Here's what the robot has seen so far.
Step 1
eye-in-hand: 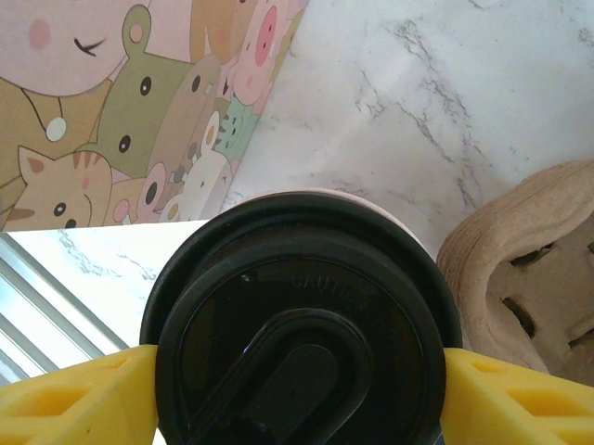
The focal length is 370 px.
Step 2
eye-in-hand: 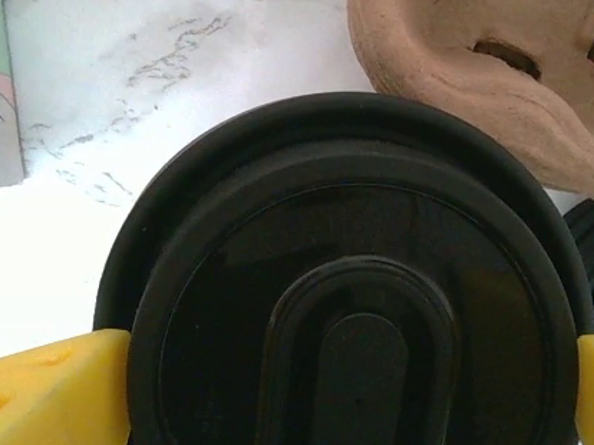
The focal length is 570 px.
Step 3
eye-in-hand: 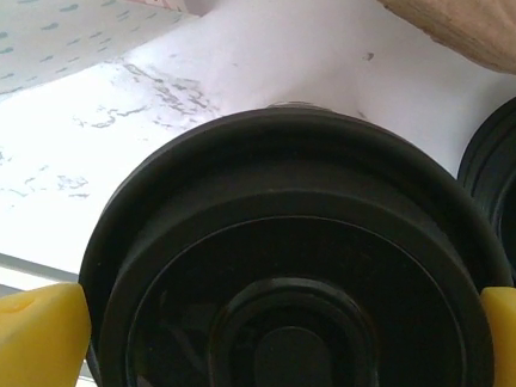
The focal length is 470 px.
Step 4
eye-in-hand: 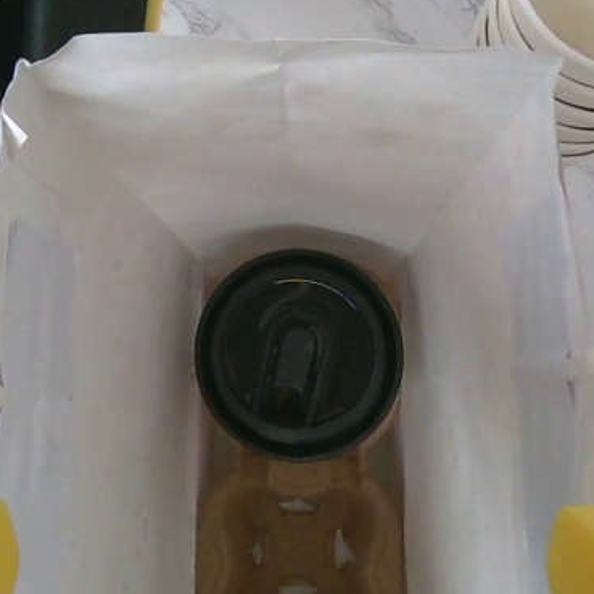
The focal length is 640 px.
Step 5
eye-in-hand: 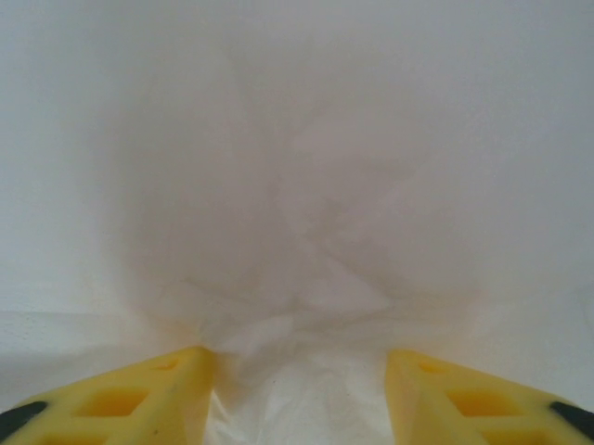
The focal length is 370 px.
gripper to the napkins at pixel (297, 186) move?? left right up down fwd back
Left: 0.000 metres, up: 0.044 metres, forward: 0.012 metres
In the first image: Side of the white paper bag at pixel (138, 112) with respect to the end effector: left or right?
Left
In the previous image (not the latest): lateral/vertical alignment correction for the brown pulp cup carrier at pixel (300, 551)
Right: 0.010 metres, down: 0.222 metres
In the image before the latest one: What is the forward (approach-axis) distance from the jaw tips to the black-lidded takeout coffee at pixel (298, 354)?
Approx. 0.151 metres
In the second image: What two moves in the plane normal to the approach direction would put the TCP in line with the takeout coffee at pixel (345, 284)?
Left: 0.001 metres, up: 0.017 metres
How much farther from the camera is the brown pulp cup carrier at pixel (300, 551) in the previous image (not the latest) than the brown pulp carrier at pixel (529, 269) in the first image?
0.196 metres
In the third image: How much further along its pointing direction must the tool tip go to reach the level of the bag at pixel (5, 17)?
Approx. 0.007 metres
